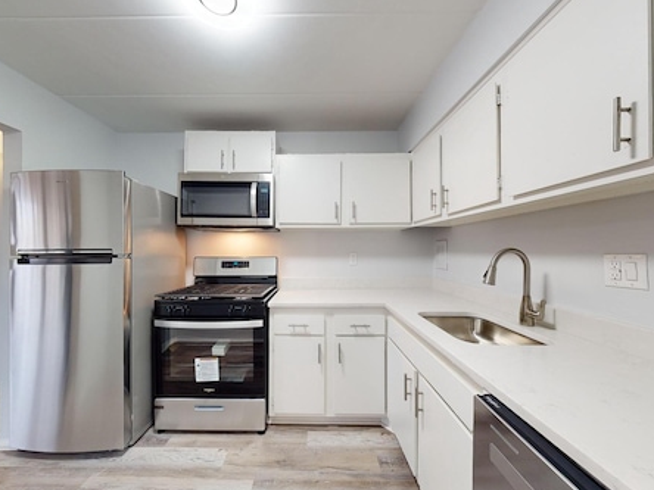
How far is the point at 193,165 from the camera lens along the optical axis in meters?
2.60

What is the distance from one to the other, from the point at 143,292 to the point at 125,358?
0.42 metres

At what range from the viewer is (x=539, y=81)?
112 centimetres

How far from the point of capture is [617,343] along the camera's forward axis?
1.15 m

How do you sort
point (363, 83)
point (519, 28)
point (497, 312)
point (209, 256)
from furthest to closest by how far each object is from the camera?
point (209, 256) > point (363, 83) > point (497, 312) > point (519, 28)

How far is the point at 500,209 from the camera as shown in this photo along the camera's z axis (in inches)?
57.9

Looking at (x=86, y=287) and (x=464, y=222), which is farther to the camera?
(x=464, y=222)

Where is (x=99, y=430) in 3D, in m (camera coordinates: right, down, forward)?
(-1.34, 1.09, 1.89)

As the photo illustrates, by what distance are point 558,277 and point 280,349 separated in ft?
5.33

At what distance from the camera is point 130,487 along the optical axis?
168cm

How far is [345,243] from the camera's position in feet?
9.71

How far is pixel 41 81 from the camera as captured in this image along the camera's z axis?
2116 mm

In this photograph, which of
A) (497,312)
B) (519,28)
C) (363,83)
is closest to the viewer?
(519,28)

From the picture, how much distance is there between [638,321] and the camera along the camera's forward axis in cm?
110

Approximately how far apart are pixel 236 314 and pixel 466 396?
5.05ft

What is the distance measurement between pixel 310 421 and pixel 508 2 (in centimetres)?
250

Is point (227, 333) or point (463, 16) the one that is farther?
point (227, 333)

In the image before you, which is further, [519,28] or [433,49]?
[433,49]

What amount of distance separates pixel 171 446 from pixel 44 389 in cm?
81

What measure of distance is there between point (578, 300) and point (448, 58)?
4.67 ft

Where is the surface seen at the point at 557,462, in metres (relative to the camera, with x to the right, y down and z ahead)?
(0.45, 0.43, 0.67)

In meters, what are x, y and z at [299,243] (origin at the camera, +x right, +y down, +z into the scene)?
(-0.25, -0.01, 2.94)

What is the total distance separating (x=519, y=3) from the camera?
4.16ft
